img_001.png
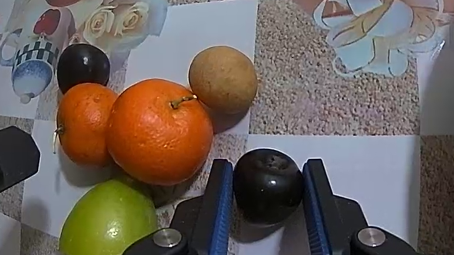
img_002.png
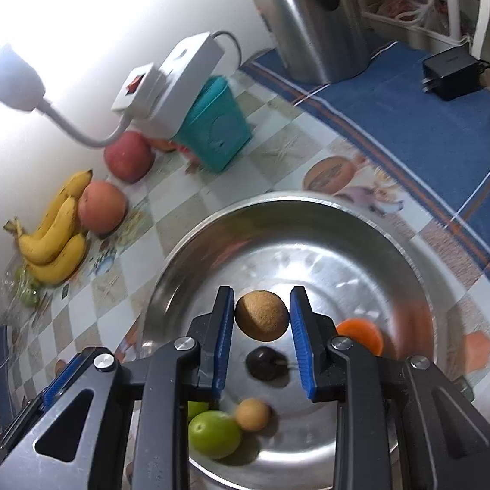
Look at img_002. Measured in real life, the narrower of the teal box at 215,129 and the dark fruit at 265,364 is the dark fruit.
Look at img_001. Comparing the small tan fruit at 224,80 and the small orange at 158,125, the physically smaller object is the small tan fruit.
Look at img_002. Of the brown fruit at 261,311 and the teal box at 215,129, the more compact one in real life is the brown fruit.
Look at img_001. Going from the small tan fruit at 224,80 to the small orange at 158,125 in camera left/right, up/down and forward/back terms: 0.02 meters to the left, 0.02 meters down and 0.01 meters back.
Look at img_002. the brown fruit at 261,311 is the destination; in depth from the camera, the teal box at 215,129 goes closer
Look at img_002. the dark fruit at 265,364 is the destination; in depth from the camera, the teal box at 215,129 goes closer
